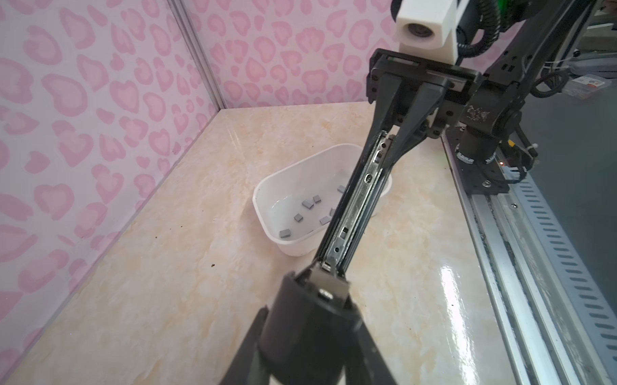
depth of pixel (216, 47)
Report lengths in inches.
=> 29.4 inches
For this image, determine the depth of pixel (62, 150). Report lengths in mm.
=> 437 millimetres
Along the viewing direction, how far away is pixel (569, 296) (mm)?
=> 308 millimetres
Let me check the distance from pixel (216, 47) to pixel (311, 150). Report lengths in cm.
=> 48.7 centimetres
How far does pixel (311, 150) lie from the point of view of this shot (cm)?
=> 60.3 centimetres
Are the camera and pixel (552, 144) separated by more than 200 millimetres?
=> yes
